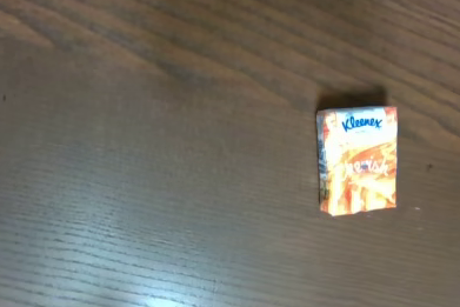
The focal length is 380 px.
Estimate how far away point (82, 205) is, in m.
0.264
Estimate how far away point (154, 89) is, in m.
0.257
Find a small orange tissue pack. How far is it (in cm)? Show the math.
Location: (357, 131)
Edge pixels: (356, 109), (360, 211)
Size in the image = √((360 − 356)² + (211 − 109)²) = 102 px
True size ≈ 7.2 cm
Depth = focal length × true size / size in the image = 380 × 7.2 / 102 = 26.8 cm
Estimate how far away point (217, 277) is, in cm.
29.6
